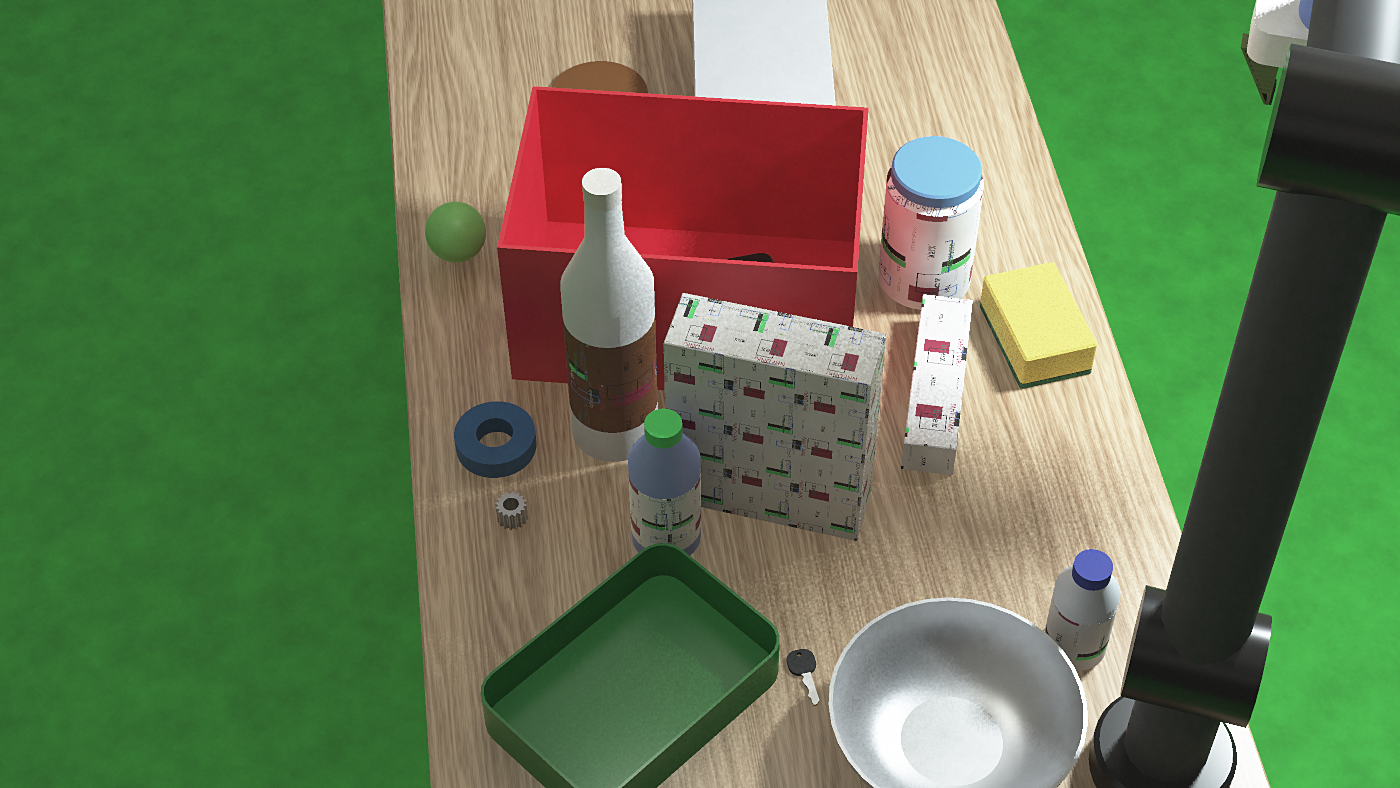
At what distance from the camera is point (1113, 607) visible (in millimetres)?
1636

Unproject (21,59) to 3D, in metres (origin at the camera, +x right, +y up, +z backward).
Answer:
(-1.077, 0.531, -3.351)

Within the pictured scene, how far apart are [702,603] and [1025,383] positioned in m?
0.369

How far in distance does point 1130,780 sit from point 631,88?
2.945 ft

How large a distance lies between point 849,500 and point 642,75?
2.007 feet

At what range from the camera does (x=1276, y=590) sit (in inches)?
105.90

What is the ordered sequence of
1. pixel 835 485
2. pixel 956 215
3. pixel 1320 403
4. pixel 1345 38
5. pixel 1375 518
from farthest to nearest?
1. pixel 1375 518
2. pixel 956 215
3. pixel 835 485
4. pixel 1320 403
5. pixel 1345 38

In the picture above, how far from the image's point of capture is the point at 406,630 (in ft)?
8.714

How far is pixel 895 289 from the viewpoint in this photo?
6.326 ft

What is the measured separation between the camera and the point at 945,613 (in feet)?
5.488

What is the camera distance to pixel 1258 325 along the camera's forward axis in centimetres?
127.8

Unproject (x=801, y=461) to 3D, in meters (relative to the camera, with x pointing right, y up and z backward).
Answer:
(0.082, -0.055, -1.710)

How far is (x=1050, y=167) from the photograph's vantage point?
2.059 metres

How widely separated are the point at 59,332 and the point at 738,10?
1.313 m

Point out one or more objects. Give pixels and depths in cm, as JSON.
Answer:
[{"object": "box", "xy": [937, 385], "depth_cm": 183.4}, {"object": "ball", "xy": [455, 232], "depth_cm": 193.8}]

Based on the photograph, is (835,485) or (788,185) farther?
(788,185)

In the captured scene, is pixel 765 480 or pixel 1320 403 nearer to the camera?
pixel 1320 403

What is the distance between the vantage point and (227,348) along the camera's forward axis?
9.707 feet
